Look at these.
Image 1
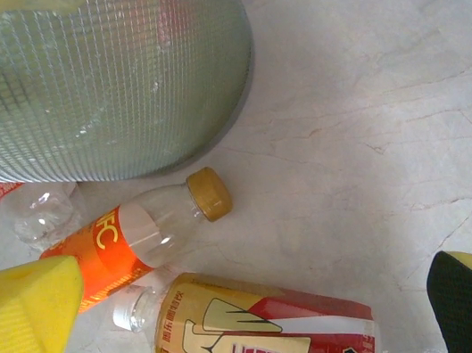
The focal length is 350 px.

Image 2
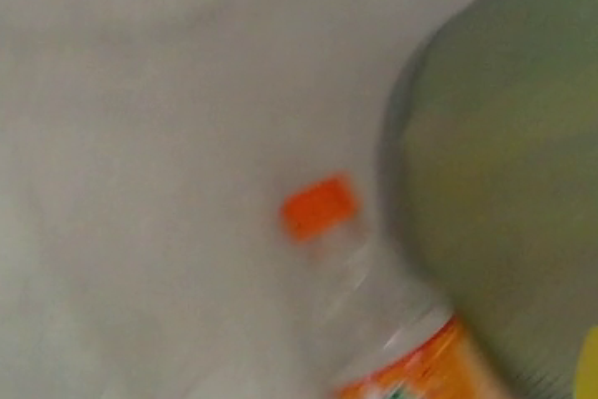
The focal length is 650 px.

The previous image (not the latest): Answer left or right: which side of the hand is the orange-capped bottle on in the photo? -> Left.
